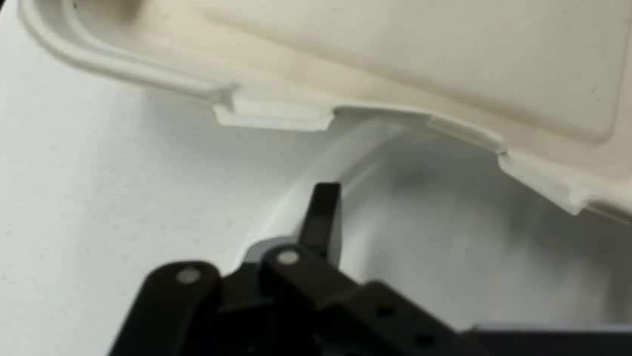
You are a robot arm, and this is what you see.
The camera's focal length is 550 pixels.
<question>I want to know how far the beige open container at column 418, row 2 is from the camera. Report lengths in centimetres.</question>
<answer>The beige open container at column 418, row 2 sits about 20.9 centimetres away.</answer>
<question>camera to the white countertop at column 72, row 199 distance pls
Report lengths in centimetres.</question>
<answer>I'd estimate 20.3 centimetres.</answer>
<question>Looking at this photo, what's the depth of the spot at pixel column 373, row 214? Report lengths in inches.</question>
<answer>Somewhere near 8.3 inches.</answer>
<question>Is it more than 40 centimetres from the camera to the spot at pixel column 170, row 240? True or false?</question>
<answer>false</answer>
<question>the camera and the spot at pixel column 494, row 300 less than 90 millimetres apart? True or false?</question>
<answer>false</answer>
